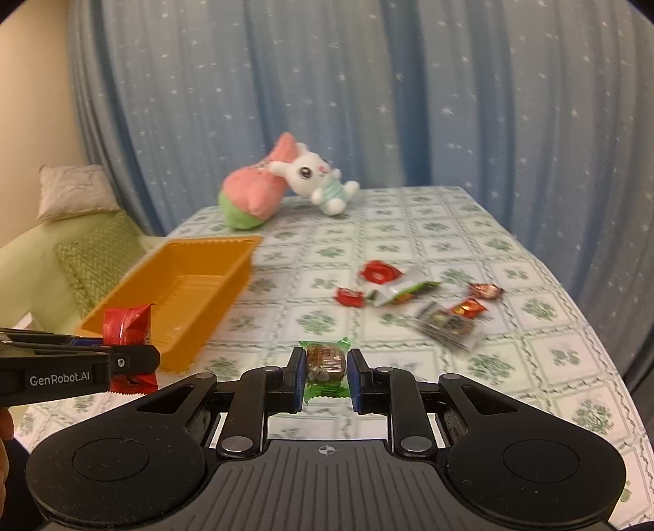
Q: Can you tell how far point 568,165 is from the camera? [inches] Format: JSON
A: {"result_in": 23.8}
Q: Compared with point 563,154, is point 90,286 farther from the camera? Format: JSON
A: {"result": true}
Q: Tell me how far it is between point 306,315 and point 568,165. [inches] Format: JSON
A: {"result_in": 32.2}
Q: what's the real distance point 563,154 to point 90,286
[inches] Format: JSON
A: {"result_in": 68.6}
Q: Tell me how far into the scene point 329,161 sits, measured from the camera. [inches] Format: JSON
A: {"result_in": 35.6}
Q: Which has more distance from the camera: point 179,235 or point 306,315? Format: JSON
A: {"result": "point 179,235"}
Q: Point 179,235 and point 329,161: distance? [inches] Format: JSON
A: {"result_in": 19.7}
